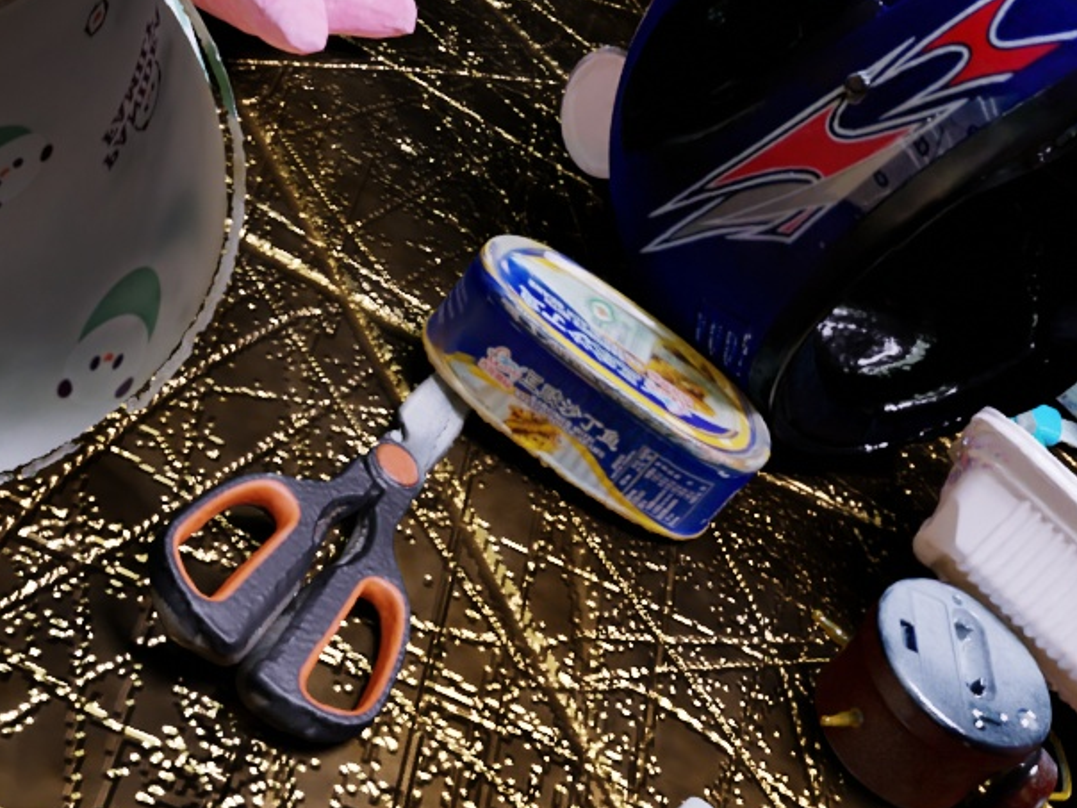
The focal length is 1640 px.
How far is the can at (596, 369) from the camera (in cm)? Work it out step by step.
Opposite edges: (457, 281), (739, 492)
Real size ≈ 14.6 cm
Size in the image = sqrt((739 - 457)^2 + (492 - 281)^2) = 352 px
Distance from the camera = focal length * real size / size in the image = 1640 * 14.6 / 352 = 68.0 cm
